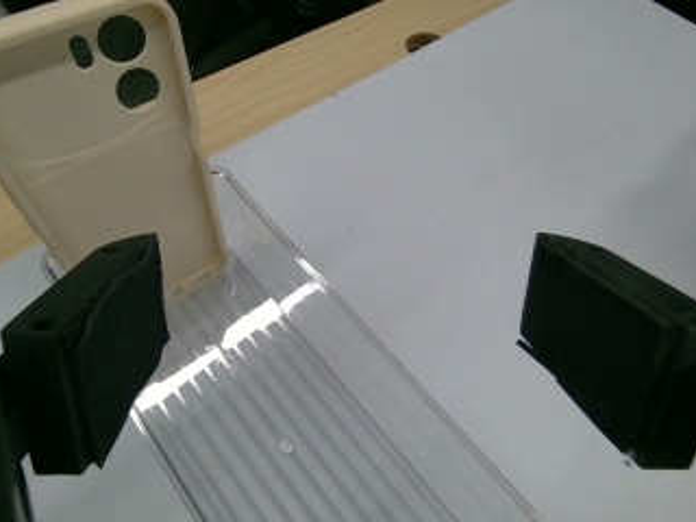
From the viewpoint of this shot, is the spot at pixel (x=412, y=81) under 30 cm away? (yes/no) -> No.
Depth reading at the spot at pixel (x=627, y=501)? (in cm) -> 26.2 cm.
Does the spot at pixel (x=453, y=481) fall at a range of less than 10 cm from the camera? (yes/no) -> No.
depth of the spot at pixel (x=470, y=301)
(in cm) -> 31.0 cm.
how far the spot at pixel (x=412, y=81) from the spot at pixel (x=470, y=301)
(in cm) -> 20.9 cm.
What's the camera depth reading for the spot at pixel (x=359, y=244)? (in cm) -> 31.8 cm.
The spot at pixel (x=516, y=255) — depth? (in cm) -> 33.4 cm.
